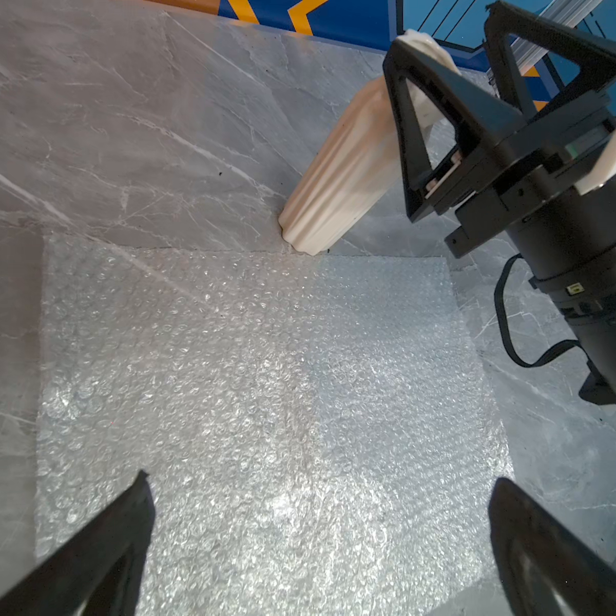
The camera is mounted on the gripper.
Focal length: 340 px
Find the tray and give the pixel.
I'd need a view that shows the tray, and this one doesn't.

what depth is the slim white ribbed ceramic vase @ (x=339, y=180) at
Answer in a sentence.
Seen from the camera, the slim white ribbed ceramic vase @ (x=339, y=180) lies at a depth of 26.5 centimeters.

